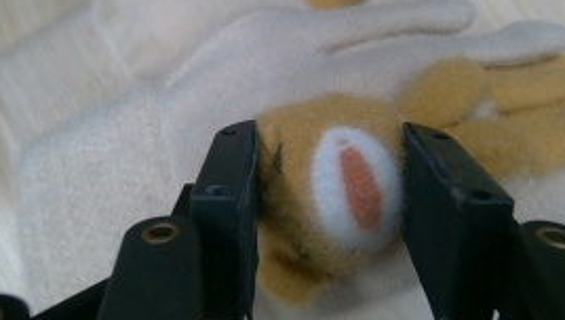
### Okay, how far behind the spot at pixel x=60, y=262 does the spot at pixel x=190, y=22 sit (mm)? Tell me briefly.
Around 74 mm deeper.

### Okay, how far behind the spot at pixel x=477, y=224 does the spot at pixel x=321, y=295 sit (mm)? Tell me briefly.
Around 28 mm deeper.

### Okay, how far behind the spot at pixel x=91, y=276 does the spot at pixel x=148, y=17 sit (mm)? Tell me briefly.
Around 79 mm deeper.

### How much distance lies between the spot at pixel x=148, y=17 and the spot at pixel x=285, y=243, point to point (mm)? Tell me briefly.
About 148 mm apart.

